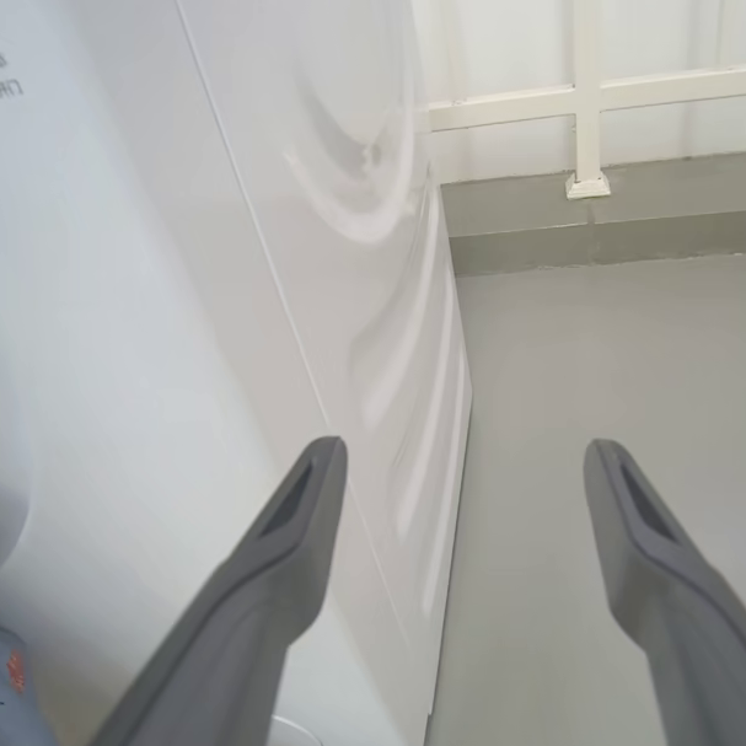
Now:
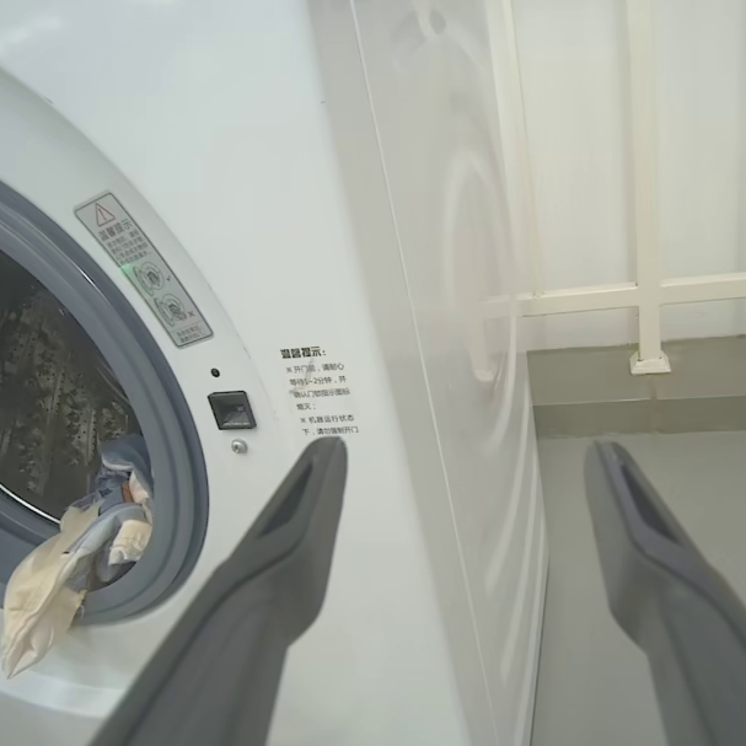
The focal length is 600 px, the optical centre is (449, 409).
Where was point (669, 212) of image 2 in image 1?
out of view
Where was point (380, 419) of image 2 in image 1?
[64, 63]
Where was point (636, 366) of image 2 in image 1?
[572, 190]
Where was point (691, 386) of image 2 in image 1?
[633, 209]
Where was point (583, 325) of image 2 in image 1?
[511, 144]
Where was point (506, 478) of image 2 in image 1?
[400, 287]
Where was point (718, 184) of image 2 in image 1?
out of view
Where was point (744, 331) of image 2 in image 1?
[690, 149]
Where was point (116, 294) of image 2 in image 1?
out of view
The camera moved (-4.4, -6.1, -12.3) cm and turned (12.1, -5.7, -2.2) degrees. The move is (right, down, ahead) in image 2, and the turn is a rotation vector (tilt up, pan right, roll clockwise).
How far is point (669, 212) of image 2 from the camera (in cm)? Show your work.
Match in image 1: out of view, so can't triangulate
Estimated depth ≈ 111.9 cm
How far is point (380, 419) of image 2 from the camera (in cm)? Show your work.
Match in image 1: (64, 63)
Lens distortion: too large to triangulate
Estimated depth ≈ 28.9 cm
